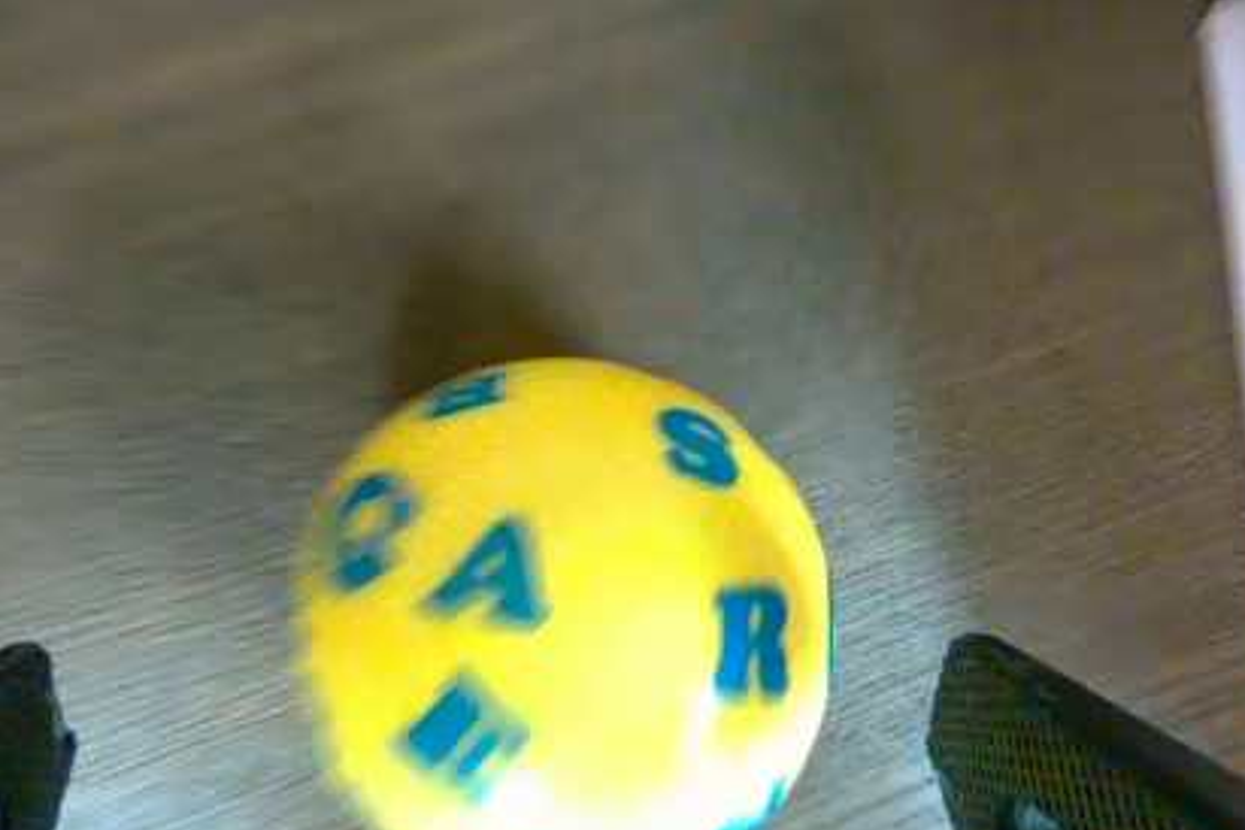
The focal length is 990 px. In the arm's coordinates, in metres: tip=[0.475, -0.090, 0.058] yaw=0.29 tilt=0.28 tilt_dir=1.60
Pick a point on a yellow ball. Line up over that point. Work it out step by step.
Yellow ball: at (571, 619)
Spot straight below the gripper: (503, 687)
Offset right in the image: about 0.006 m
Offset up in the image: about 0.007 m
Image right, in the arm's axes = (cos(yaw), sin(yaw)) = (cos(0.29), sin(0.29)) = (0.958, 0.286)
Image up, in the arm's axes = (-sin(yaw), cos(yaw)) = (-0.286, 0.958)
Move = offset right * image right + offset up * image up = 0.006 * (0.958, 0.286) + 0.007 * (-0.286, 0.958) = (0.004, 0.008) m
Target = tip + move = (0.475, -0.090) + (0.004, 0.008) = (0.479, -0.082) m
Length of the move = sqrt(0.004^2 + 0.008^2) = 0.009 m
Lined up before moving (within 0.02 m)? 0.009 < 0.02, so yes
